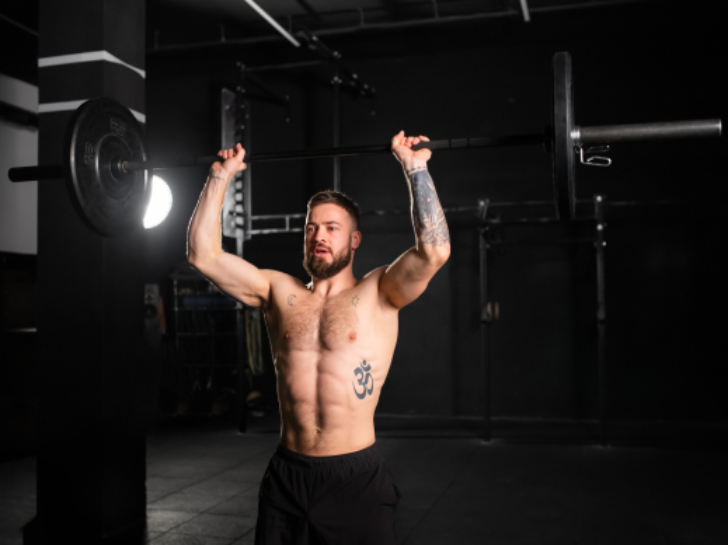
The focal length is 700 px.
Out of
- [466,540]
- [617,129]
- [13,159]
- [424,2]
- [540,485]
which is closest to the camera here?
[617,129]

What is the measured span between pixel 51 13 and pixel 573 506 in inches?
143

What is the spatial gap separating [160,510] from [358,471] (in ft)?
7.02

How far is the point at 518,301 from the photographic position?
618cm

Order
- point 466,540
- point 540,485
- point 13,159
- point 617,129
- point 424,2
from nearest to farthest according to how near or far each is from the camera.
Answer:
point 617,129, point 466,540, point 540,485, point 424,2, point 13,159

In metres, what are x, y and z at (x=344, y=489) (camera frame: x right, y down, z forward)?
(-0.06, 0.62, 2.02)

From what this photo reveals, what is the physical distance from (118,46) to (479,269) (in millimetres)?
3785

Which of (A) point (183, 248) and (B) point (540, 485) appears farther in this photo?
(A) point (183, 248)

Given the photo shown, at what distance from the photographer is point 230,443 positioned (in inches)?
214

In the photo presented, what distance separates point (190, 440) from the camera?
557cm

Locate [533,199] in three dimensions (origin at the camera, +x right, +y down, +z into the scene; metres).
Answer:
(1.50, -0.64, 6.23)

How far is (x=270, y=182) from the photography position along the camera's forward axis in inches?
270

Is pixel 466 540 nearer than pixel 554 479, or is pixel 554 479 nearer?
pixel 466 540

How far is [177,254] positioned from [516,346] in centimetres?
343

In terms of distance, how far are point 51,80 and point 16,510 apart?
2.31m

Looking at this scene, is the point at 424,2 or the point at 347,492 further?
the point at 424,2

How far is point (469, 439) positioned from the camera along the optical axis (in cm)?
546

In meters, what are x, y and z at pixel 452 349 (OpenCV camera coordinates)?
(0.79, 0.69, 6.32)

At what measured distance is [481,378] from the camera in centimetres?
620

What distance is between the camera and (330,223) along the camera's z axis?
2.20 meters

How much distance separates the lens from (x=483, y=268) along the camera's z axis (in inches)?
209

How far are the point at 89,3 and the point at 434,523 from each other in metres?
3.03

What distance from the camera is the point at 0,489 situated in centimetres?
426
